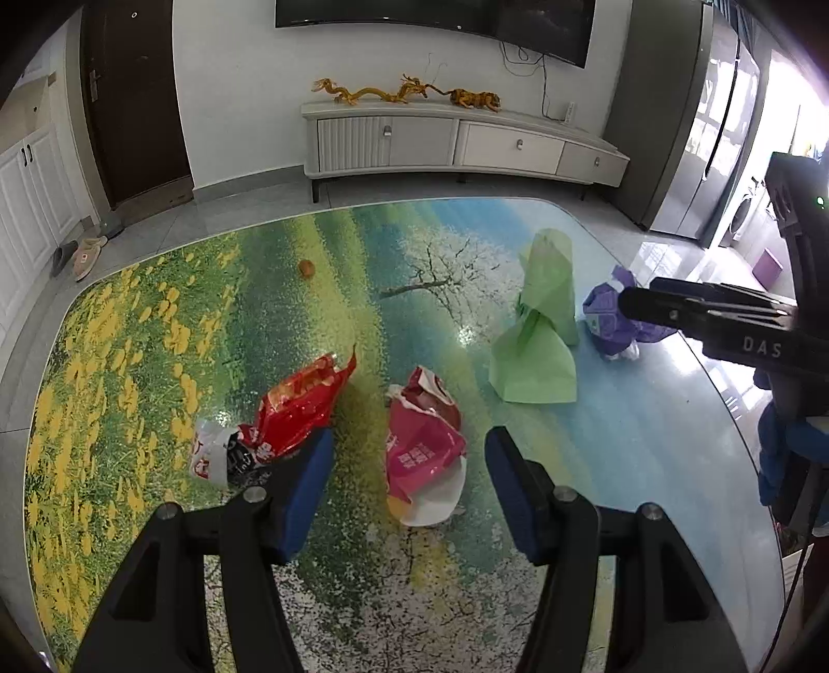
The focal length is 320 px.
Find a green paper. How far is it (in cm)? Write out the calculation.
Pixel: (531, 365)
Opposite edges: (532, 309), (532, 403)
Apparent size = 403 − 309 = 94 px
Physical size ≈ 5.1 cm
Depth = focal length × physical size / apparent size = 320 × 5.1 / 94 = 17.4 cm
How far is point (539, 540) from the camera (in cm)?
6.3
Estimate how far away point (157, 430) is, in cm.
13.7
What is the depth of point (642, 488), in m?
0.14
